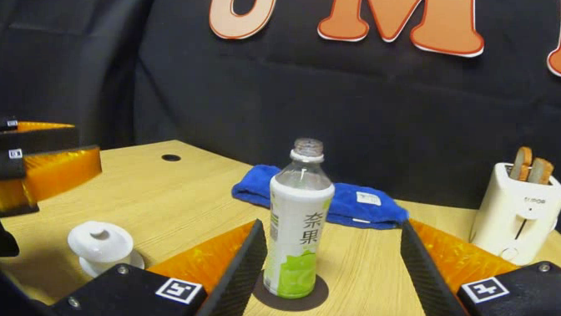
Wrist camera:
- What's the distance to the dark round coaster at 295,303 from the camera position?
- The dark round coaster at 295,303 is at a depth of 29.0 cm.
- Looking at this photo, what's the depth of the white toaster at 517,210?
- From where the picture was taken, the white toaster at 517,210 is about 27.3 cm away.
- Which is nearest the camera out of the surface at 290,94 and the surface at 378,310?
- From the camera's viewpoint, the closer of the surface at 290,94 and the surface at 378,310 is the surface at 378,310.
